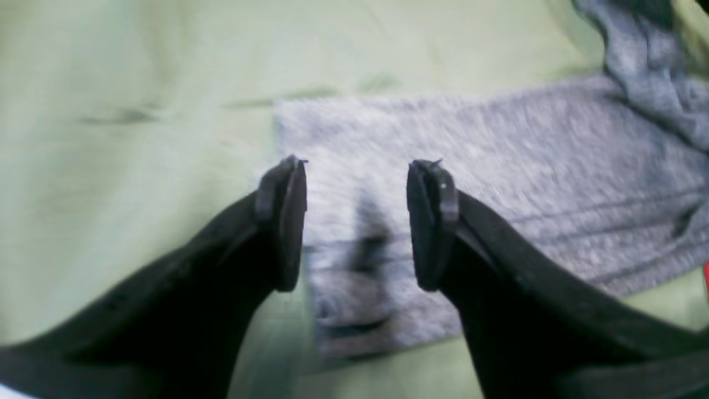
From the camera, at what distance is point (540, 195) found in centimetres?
19.8

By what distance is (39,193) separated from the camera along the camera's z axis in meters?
0.165

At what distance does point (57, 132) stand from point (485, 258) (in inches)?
9.34

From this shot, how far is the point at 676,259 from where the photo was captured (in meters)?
0.210

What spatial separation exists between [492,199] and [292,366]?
0.155 meters

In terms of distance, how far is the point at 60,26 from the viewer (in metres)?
0.187

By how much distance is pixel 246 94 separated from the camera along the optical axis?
0.195 m

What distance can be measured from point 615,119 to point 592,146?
38 mm

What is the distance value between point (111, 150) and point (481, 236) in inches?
8.19

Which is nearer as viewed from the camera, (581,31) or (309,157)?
(309,157)

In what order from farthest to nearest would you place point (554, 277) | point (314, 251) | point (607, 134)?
1. point (607, 134)
2. point (314, 251)
3. point (554, 277)

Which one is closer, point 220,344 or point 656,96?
point 220,344

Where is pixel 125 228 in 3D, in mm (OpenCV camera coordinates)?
(-132, 14, 168)

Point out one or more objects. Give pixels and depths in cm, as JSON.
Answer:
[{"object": "flat grey fabric", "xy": [498, 167], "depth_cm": 20.2}]

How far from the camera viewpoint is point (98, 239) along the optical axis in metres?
0.165

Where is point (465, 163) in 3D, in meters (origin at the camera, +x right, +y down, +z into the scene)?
(0.069, -0.026, 0.199)

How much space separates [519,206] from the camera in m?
0.192

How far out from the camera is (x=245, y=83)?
0.646ft
